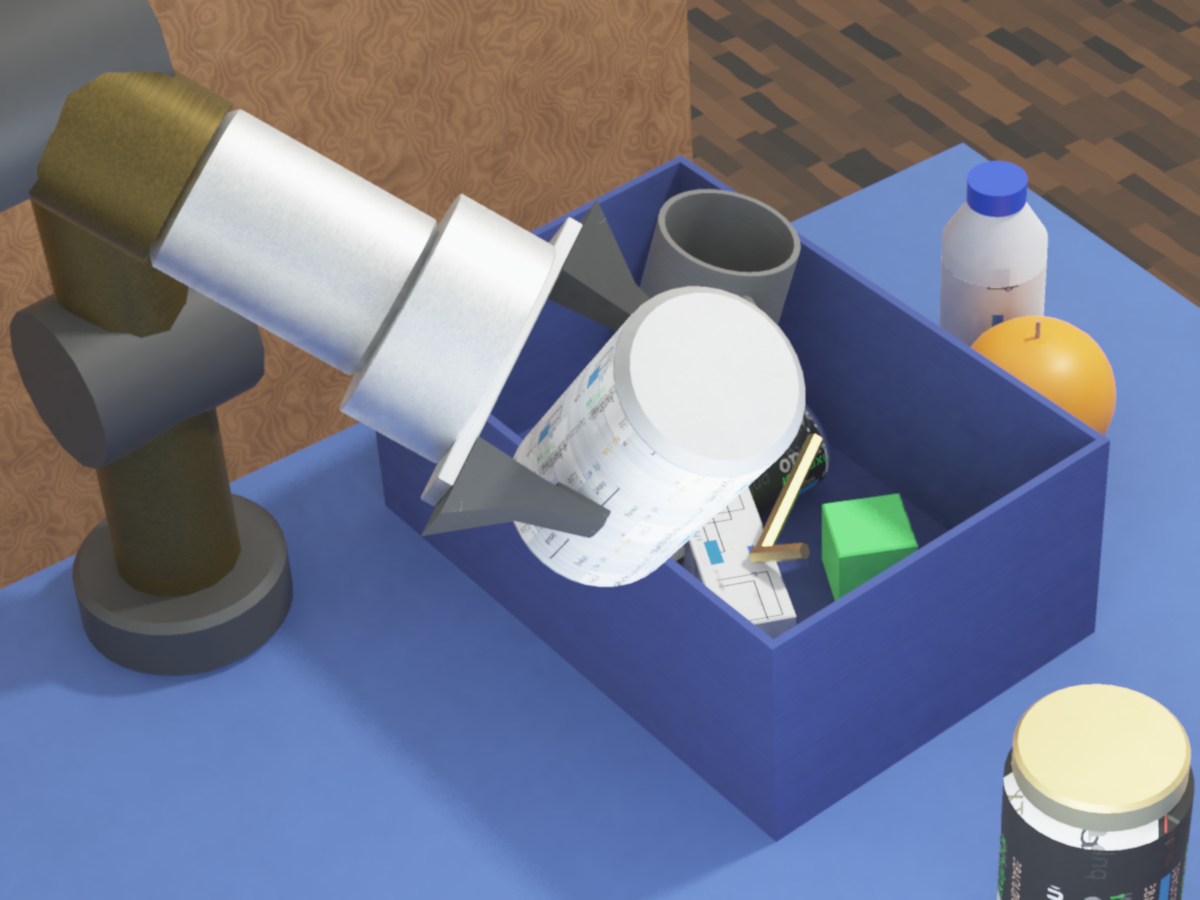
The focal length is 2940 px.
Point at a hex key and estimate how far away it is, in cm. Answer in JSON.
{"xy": [782, 509], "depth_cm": 138.3}
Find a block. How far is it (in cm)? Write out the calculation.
Pixel: (863, 540)
Edges: (822, 554), (910, 527)
Size in pixels = √((910 − 822)² + (554 − 527)²) = 92 px
Physical size ≈ 4.5 cm
Distance = focal length × physical size / size in pixels = 2940 × 4.5 / 92 = 143.8 cm
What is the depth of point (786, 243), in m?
1.424
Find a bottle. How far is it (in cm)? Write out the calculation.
Pixel: (992, 255)
Edges: (991, 327), (997, 161)
Size in pixels = √((997 − 991)² + (327 − 161)²) = 166 px
Physical size ≈ 8.5 cm
Distance = focal length × physical size / size in pixels = 2940 × 8.5 / 166 = 150.5 cm
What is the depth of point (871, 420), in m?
1.460
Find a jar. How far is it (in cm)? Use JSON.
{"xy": [1096, 799], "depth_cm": 113.2}
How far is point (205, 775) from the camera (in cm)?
135.4
